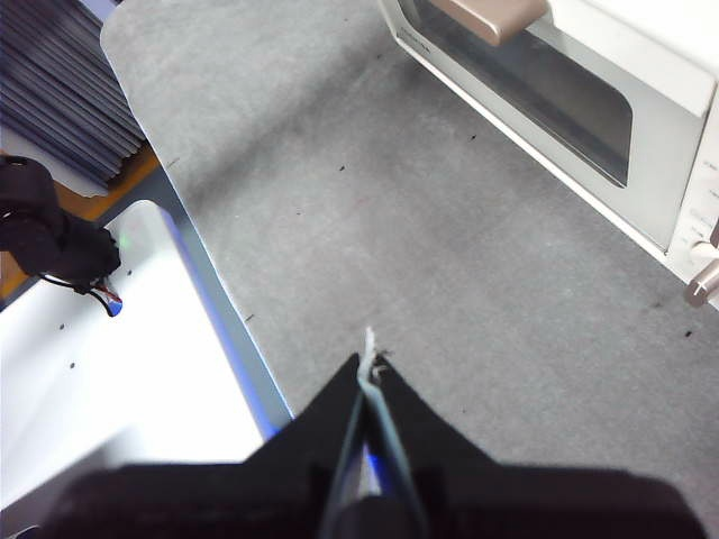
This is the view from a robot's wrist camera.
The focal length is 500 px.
**Question:** In this picture, how far from the camera is the spot at (165, 330)?
**Answer:** 47.4 cm

**Question:** From where the camera is, is the spot at (17, 125) the more distant one compared to the spot at (160, 282)? (yes/no)
**Answer:** yes

**Question:** Relative to the camera, is the spot at (157, 100) farther off than the spot at (280, 183)? (yes/no)
**Answer:** yes

**Question:** i need the depth for the spot at (119, 268)
**Answer:** 52.5 cm

**Question:** For this image, is the spot at (690, 373) less than 50 cm away from the camera? (yes/no)
**Answer:** yes

